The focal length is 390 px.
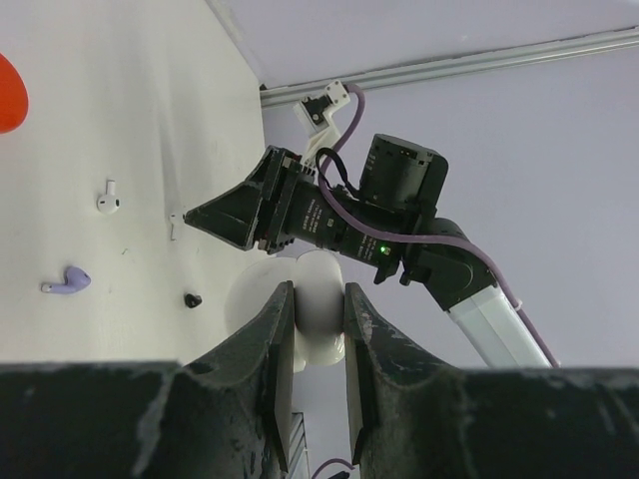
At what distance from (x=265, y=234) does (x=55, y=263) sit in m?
0.17

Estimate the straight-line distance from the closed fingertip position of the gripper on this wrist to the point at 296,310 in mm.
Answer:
38

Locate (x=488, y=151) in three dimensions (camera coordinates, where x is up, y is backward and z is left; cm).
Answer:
(19.1, -84.6, -35.6)

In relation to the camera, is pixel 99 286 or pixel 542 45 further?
pixel 542 45

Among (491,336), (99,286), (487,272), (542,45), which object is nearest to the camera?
(99,286)

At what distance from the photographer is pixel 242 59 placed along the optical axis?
0.75 metres

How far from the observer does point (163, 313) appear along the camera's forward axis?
37.9 cm

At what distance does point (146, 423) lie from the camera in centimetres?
3.1

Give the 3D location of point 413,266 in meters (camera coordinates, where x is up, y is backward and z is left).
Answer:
(-0.026, -0.354, -0.080)

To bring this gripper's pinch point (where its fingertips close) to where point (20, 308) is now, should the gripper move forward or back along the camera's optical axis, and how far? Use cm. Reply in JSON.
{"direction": "forward", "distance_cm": 7.9}

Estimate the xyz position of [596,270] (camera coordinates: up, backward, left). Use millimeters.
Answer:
(-68, -806, -566)

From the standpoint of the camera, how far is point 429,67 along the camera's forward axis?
2.800ft

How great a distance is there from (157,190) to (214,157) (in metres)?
0.17

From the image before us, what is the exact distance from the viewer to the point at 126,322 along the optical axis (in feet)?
1.05

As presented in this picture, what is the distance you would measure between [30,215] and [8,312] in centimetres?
6.2

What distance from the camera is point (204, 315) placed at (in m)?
0.46

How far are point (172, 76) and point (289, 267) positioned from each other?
39.0 cm

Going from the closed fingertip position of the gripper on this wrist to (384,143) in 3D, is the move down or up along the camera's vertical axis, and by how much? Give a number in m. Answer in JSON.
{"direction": "up", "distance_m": 0.100}

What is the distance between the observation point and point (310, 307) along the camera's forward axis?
0.465 feet

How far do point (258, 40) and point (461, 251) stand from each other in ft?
1.94

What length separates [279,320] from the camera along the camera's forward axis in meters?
0.10

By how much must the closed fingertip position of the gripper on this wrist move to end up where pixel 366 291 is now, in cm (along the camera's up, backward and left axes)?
(-9.9, -72.0, -9.4)

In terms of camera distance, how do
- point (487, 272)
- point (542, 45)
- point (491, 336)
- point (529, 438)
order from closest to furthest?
1. point (529, 438)
2. point (487, 272)
3. point (491, 336)
4. point (542, 45)

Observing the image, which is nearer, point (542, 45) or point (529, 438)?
point (529, 438)

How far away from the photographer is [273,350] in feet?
0.28

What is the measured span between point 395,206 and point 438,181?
43 mm

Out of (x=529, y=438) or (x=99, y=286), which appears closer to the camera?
(x=529, y=438)
